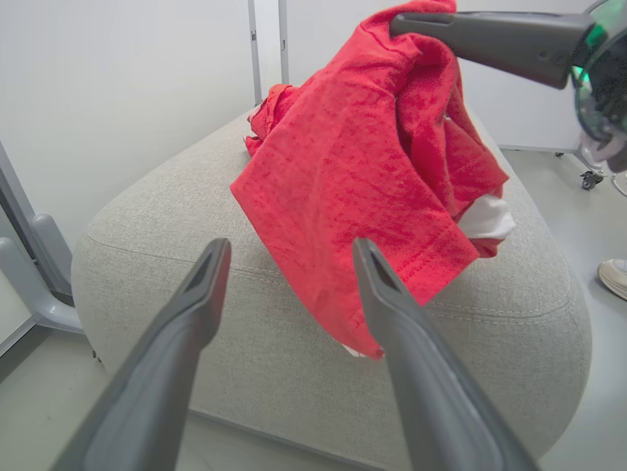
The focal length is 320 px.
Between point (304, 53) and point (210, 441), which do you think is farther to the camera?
point (304, 53)

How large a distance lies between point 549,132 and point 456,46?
150.7 centimetres

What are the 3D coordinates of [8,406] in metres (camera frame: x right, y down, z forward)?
(-0.526, 0.297, 0.510)

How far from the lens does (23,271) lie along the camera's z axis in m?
0.54

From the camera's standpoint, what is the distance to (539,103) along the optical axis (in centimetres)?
124.3

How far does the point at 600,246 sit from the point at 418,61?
1053mm

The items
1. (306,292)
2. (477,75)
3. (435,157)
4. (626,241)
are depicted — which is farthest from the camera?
(477,75)

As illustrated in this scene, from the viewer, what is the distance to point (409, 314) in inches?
3.04

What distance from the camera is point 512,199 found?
36.3cm

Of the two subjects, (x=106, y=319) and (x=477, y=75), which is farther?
(x=477, y=75)

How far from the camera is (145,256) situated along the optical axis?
0.32 metres

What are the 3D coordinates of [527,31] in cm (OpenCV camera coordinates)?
(9.1, -8.6, 13.1)

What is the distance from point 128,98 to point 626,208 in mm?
1570

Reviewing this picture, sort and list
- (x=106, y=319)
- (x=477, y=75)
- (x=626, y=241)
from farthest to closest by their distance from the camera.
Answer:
(x=477, y=75) > (x=626, y=241) > (x=106, y=319)

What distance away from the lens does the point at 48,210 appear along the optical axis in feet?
1.91

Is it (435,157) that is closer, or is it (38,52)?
(435,157)

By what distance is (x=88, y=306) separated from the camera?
35.7cm

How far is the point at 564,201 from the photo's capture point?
1.10 m

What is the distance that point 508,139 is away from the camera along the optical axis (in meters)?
1.36

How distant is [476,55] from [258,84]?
1433 millimetres

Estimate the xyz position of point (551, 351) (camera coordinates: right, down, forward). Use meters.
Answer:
(0.184, 0.090, 0.249)

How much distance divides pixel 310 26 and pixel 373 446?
1.39 metres
